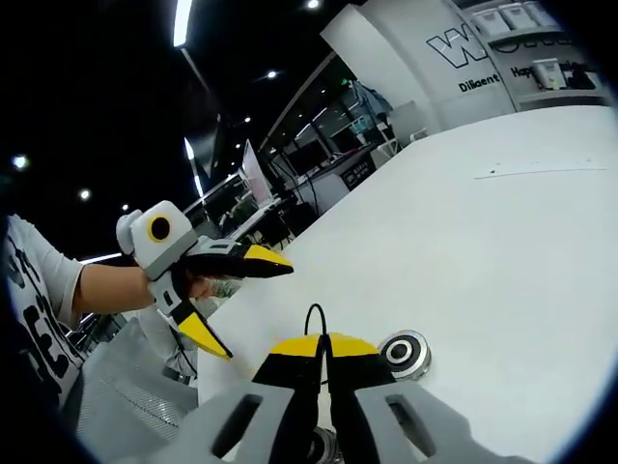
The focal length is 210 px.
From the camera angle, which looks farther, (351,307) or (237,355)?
(237,355)

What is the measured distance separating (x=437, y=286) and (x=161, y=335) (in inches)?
31.31

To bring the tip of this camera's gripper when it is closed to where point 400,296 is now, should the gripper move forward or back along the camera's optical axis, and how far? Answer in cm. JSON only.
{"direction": "forward", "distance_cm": 6.6}

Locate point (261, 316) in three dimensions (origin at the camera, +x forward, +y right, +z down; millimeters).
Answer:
(323, -96, 135)

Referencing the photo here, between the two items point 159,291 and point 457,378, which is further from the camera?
point 159,291

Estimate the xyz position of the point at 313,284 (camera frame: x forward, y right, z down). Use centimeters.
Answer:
(31.9, -0.6, 7.4)

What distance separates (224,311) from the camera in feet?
1.442

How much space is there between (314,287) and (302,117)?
4.450 metres

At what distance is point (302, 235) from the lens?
585mm

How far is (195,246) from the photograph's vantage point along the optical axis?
0.682ft

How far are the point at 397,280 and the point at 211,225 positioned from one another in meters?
4.851

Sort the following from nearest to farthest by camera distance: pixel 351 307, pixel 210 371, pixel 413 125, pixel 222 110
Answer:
1. pixel 351 307
2. pixel 210 371
3. pixel 222 110
4. pixel 413 125

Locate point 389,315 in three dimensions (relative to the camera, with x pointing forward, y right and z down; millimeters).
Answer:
(179, 70, 75)

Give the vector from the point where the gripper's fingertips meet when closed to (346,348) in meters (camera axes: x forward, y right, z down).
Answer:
(-0.043, 0.009, -0.012)

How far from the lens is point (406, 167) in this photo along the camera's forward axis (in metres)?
0.565

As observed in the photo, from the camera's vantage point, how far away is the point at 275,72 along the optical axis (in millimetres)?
2688

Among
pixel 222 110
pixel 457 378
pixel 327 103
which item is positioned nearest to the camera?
pixel 457 378

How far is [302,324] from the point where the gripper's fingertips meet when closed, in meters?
0.132

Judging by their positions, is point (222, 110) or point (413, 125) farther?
point (413, 125)

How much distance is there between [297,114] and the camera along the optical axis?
3.871 m

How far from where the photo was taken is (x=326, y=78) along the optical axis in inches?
113.01

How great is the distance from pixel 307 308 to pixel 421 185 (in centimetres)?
34.2

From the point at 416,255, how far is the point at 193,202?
5.148 meters

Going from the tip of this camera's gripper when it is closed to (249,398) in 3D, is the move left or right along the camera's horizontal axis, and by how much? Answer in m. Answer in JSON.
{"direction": "left", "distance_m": 0.025}

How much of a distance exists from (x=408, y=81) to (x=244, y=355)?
2.422 metres

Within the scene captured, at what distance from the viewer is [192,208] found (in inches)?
166.78

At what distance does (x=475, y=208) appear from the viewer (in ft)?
0.710
